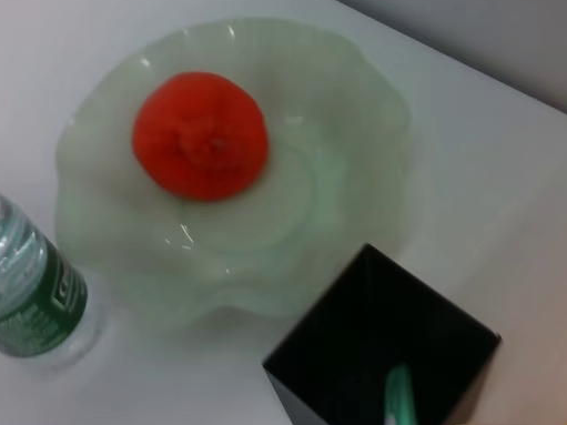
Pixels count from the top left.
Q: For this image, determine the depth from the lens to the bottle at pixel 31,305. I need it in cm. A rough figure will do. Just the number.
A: 34
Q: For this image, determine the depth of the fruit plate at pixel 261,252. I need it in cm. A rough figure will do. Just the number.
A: 43
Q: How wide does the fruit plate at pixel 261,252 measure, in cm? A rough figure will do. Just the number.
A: 22
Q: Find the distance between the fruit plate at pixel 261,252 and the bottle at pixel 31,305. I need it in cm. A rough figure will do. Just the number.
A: 14
